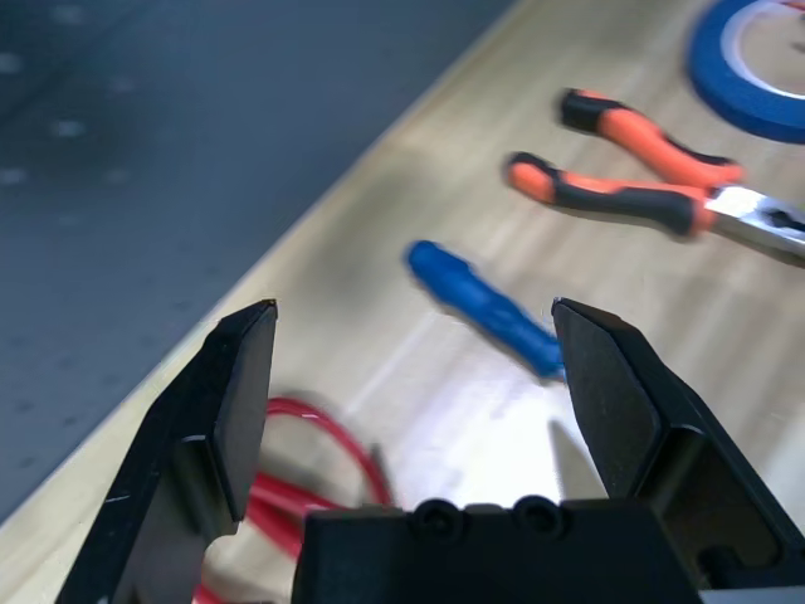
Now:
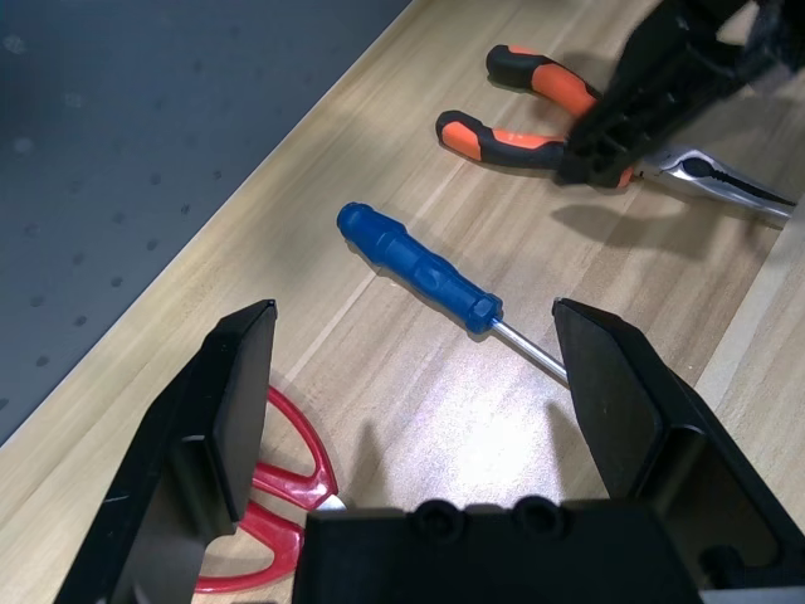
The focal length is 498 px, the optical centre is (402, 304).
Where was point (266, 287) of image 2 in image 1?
[326, 319]
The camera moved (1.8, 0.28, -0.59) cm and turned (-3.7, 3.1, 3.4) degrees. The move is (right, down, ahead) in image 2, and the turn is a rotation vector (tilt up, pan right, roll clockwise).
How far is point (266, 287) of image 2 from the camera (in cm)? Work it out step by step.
Match in image 1: (326, 319)
Lens distortion: small
With the camera's turn undone = (326, 319) rotated by (3.7, -3.1, -3.4) degrees = (298, 292)
Parallax in x = 298 - 266 = 32 px
Pixels from centre = 298 - 402 = -104 px
Depth = (focal length × move right - pixels from centre × move ahead) / parallax = (498 × 1.8 - (-104) × (-0.59)) / 32 = (896.4 - 61.36) / 32 = 835.04 / 32 = 26.1 cm
